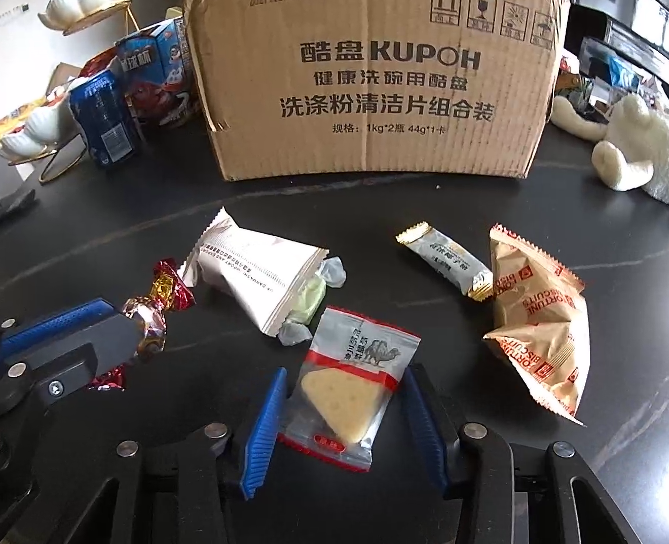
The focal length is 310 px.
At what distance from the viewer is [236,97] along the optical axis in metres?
0.16

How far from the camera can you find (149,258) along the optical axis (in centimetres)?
18.1

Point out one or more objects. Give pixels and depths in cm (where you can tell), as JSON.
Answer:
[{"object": "white packet", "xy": [259, 273], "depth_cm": 14.1}, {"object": "pale green sweet", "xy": [307, 300], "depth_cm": 14.1}, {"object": "table", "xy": [644, 303]}, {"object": "plush sheep", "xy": [655, 161]}, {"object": "orange biscuit bag", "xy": [538, 323], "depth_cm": 9.6}, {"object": "silver bar", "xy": [447, 257], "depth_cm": 15.2}]

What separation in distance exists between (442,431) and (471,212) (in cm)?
15.4

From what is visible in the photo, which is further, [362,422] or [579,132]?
[579,132]

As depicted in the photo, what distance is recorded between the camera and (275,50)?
14.1 cm

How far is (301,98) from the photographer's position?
0.17 m

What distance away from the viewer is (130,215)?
21.4cm

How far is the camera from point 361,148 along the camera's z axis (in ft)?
0.64

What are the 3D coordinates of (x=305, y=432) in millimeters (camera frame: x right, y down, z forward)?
(-11, 60, 107)

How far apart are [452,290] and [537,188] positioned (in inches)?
5.46

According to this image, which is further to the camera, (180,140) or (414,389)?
(180,140)

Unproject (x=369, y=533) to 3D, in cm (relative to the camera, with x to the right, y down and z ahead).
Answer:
(1.2, 9.7, 8.6)

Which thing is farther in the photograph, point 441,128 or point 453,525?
point 441,128

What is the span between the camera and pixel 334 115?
17.5 cm

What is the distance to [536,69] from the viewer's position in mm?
134

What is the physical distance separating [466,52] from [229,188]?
0.610ft

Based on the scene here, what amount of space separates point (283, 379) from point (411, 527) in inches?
3.04
